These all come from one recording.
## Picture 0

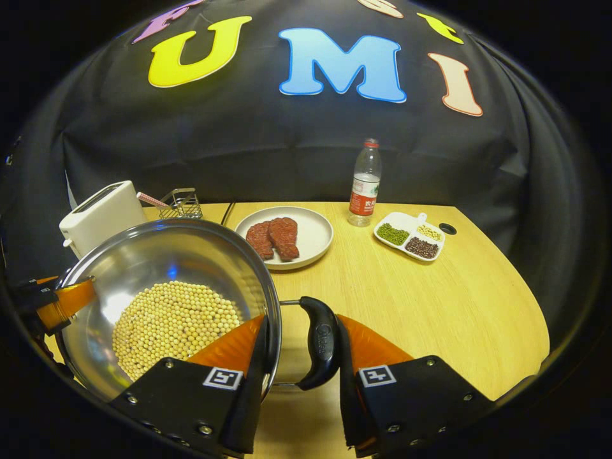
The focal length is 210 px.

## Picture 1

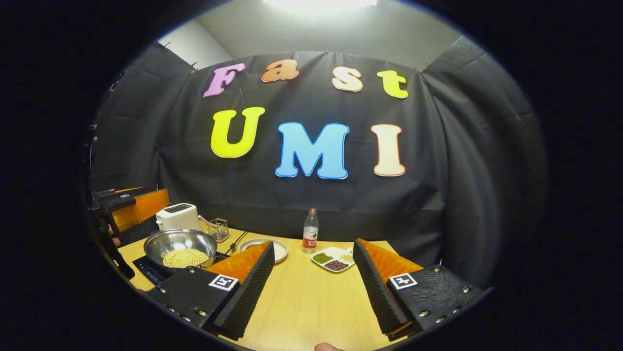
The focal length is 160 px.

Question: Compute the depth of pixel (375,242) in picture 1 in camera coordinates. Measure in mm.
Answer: 681 mm.

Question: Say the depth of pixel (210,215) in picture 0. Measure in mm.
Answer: 515 mm.

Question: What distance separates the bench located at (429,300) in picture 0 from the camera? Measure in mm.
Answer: 286 mm.

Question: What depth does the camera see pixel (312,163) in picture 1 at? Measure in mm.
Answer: 738 mm.

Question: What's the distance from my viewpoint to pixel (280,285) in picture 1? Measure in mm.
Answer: 377 mm.

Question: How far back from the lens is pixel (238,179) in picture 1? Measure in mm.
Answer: 756 mm.

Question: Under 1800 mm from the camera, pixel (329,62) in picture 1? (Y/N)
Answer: Y.

